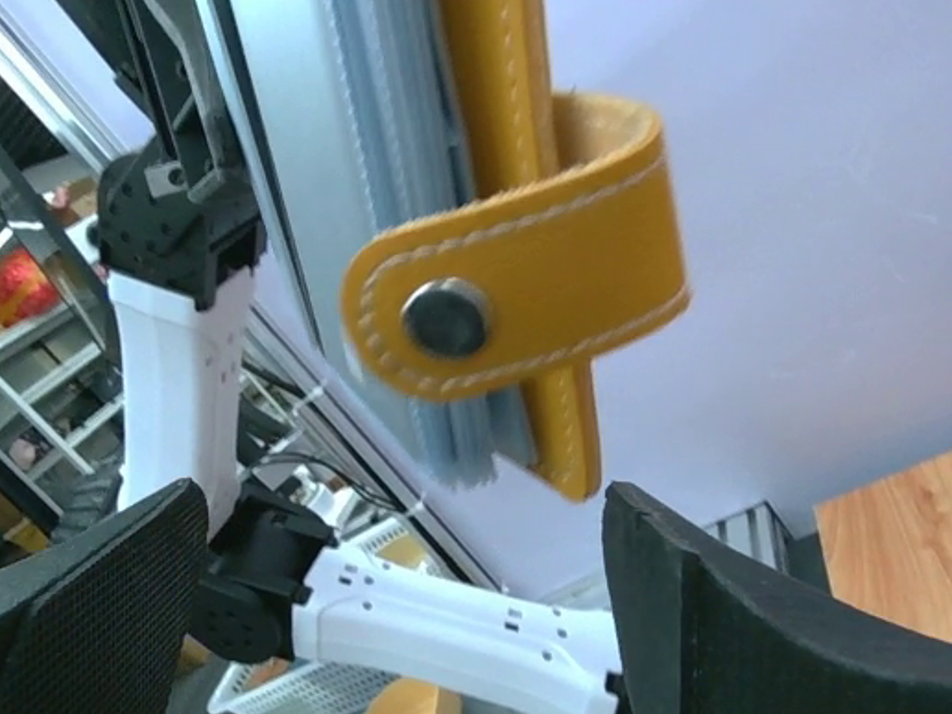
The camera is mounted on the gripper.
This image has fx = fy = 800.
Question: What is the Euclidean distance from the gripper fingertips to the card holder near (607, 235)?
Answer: Straight-line range from the fingertips to the card holder near (607, 235): 0.072 metres.

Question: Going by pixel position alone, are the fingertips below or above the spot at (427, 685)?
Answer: The fingertips appear above the spot at (427, 685) in the image.

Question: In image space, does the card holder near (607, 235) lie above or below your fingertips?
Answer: In the camera image, the card holder near (607, 235) is above the fingertips.

